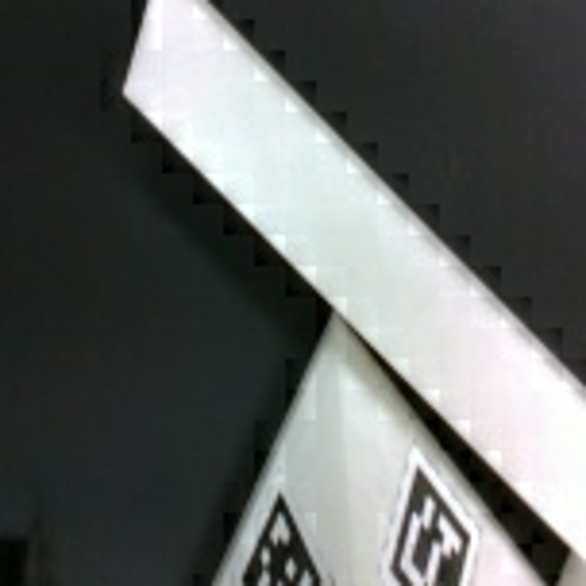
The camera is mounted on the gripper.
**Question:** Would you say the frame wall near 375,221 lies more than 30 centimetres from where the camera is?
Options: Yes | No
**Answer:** No

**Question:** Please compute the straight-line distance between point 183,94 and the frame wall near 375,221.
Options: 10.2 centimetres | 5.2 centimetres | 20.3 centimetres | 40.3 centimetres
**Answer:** 5.2 centimetres

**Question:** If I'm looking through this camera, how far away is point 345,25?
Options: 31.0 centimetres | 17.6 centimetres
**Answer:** 17.6 centimetres

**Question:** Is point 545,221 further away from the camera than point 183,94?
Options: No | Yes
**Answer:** Yes

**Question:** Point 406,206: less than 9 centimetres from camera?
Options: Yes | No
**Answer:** No

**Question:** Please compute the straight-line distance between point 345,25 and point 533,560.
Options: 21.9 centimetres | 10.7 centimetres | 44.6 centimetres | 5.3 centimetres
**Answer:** 10.7 centimetres

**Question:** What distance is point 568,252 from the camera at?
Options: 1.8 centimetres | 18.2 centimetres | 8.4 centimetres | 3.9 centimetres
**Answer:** 18.2 centimetres

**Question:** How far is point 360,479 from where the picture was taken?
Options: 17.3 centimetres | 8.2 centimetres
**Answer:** 17.3 centimetres

